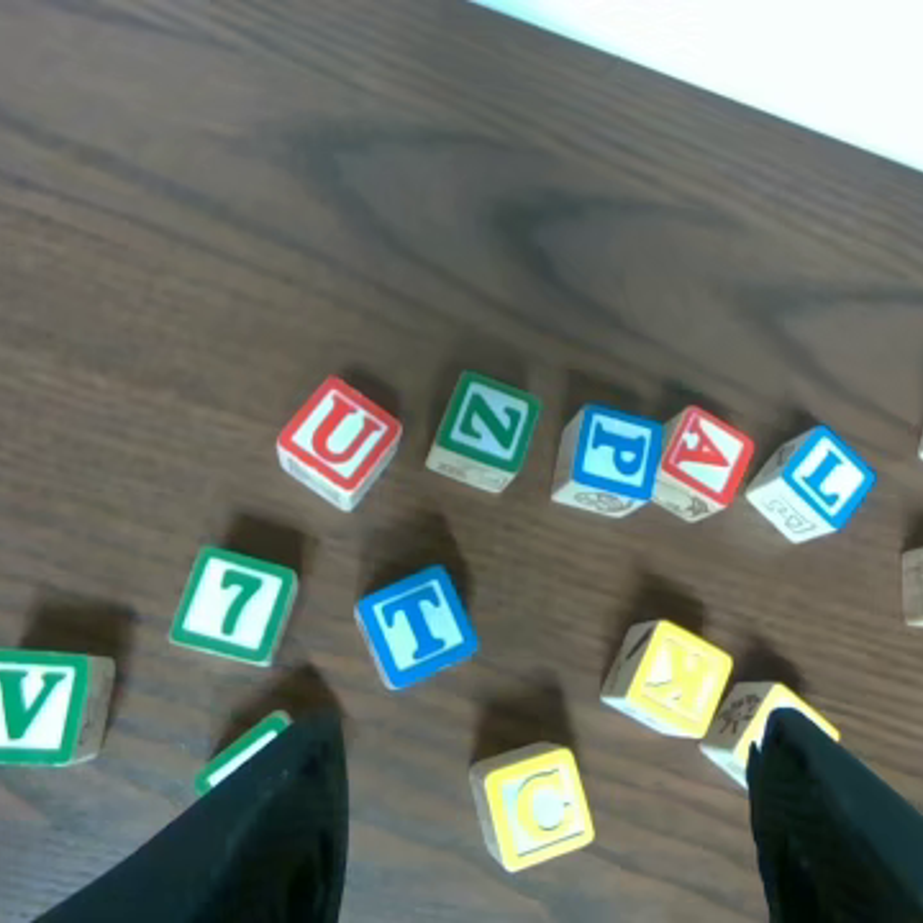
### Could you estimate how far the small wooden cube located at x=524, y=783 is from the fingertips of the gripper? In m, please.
About 0.175 m

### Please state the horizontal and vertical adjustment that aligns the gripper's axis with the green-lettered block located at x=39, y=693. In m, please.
0.141 m left, 0.088 m down

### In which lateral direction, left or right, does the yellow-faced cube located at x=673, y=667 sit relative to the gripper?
Right

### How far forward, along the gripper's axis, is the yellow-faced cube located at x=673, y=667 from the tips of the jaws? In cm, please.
About 14.9 cm

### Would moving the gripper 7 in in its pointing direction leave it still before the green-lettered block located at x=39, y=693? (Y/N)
N

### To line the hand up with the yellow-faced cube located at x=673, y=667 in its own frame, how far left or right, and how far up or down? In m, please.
0.043 m right, 0.112 m down

